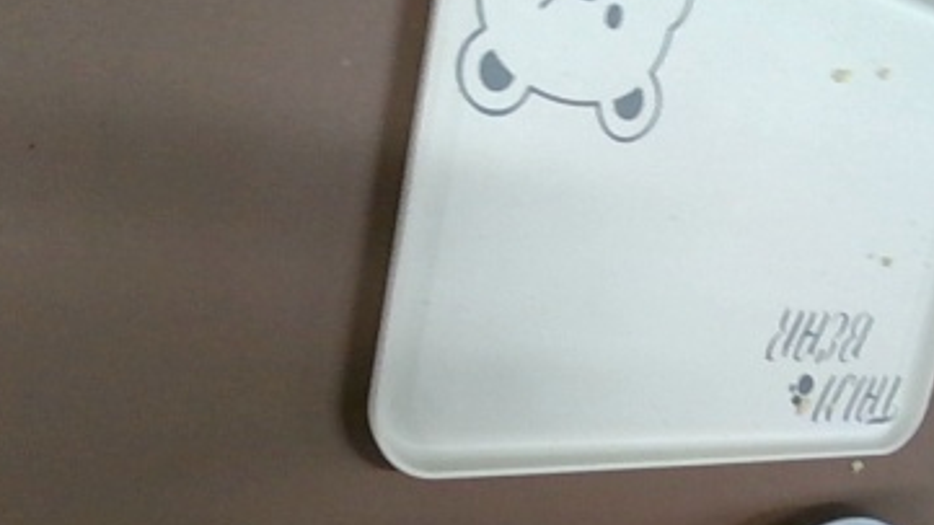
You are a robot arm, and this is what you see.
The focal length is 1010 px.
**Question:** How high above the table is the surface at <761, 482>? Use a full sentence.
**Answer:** The surface at <761, 482> is 0.0 cm above the table.

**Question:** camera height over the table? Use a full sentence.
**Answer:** The lens's height over the table is 36.7 cm.

